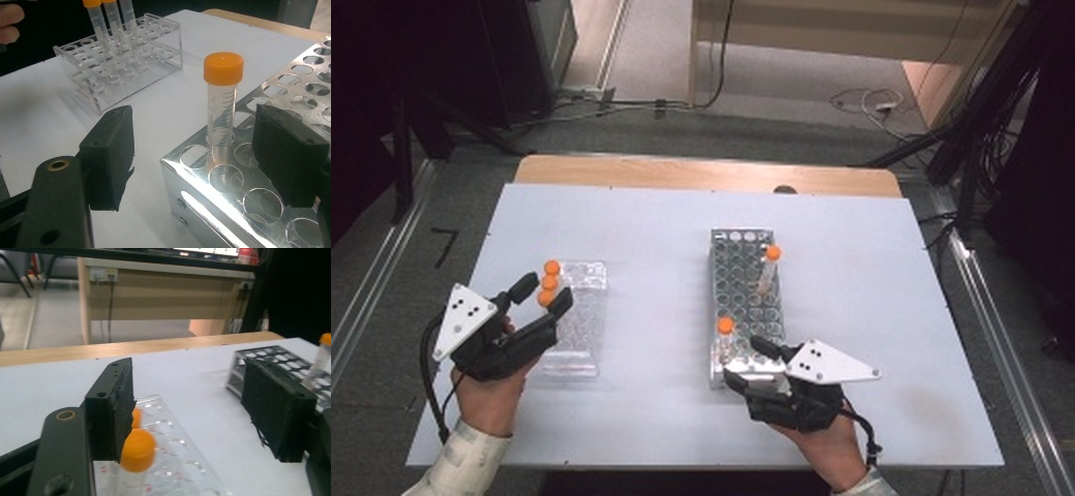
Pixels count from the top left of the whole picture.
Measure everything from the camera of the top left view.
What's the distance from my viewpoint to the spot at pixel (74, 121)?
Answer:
298 mm
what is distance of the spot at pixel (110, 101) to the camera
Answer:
303 mm
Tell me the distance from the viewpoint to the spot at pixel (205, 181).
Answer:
128 mm
